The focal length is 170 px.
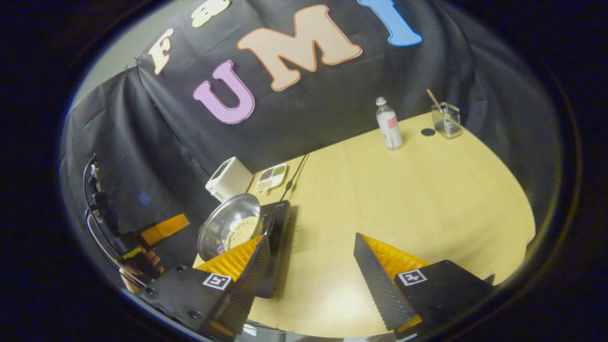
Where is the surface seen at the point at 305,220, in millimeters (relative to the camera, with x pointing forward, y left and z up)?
(463, -3, -163)

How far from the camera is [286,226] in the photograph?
0.479 m

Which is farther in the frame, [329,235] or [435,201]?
[329,235]

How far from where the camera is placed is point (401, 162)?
0.439 meters

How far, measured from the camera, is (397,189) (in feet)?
1.236

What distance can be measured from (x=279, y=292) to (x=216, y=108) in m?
0.780

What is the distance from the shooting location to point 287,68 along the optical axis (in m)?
0.474

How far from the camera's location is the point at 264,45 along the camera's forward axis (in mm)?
408

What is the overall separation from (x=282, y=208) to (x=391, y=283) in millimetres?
435

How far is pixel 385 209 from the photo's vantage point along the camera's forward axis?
0.353 metres

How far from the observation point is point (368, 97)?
1.727 ft

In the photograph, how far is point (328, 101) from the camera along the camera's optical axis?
55.9 cm

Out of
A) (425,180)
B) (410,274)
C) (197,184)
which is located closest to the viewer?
(410,274)

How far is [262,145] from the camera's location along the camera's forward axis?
74.2cm

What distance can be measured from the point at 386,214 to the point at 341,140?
439 mm

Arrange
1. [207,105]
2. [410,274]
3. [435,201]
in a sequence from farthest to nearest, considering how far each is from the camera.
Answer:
1. [207,105]
2. [435,201]
3. [410,274]

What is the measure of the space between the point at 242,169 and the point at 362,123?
619 millimetres

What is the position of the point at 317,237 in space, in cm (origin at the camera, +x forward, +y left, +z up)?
(39.2, -3.4, -19.2)

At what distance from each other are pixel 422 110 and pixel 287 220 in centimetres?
69.4

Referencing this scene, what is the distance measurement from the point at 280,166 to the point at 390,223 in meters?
0.580

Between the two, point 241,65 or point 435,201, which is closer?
point 435,201

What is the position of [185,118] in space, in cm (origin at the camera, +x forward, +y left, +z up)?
(65.0, 60.9, 29.8)

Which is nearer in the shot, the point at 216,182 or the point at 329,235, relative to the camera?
the point at 329,235
